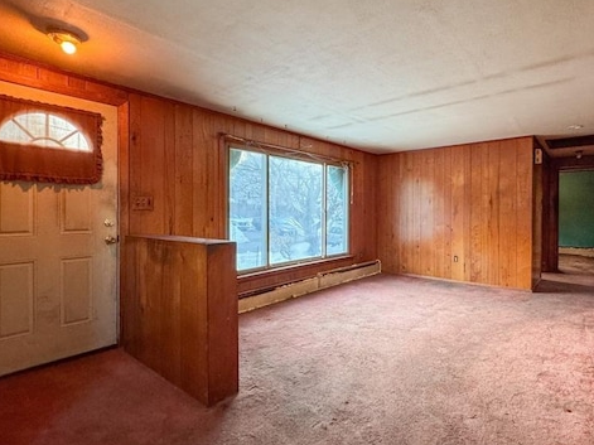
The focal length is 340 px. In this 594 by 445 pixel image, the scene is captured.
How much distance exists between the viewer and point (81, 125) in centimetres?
293

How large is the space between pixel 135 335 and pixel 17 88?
202cm

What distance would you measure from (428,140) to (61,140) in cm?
438

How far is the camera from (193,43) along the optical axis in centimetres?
229

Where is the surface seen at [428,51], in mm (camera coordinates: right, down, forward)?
(900, -1170, 2222)

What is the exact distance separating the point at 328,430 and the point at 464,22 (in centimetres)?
237

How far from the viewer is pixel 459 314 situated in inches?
142

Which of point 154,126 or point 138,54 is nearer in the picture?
point 138,54

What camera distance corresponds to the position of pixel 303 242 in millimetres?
5011

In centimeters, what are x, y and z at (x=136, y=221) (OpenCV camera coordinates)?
(-142, -2, 326)

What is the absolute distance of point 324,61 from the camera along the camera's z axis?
2.46 metres

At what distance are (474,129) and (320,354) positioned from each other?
136 inches

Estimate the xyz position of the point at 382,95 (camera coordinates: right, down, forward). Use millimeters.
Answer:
(821, -1205, 3134)

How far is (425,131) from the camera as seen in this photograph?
14.5 feet

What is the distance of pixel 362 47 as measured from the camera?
7.30 ft

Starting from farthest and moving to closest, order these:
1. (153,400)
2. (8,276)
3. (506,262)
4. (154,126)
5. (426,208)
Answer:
(426,208)
(506,262)
(154,126)
(8,276)
(153,400)

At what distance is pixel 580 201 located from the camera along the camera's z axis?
306 inches

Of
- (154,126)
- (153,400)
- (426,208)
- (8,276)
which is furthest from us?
(426,208)

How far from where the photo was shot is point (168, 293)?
2.47 m

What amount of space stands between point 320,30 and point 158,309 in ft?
7.17

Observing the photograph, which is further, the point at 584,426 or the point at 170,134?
the point at 170,134

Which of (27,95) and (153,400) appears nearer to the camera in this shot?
(153,400)

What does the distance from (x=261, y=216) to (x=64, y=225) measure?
2.03 meters
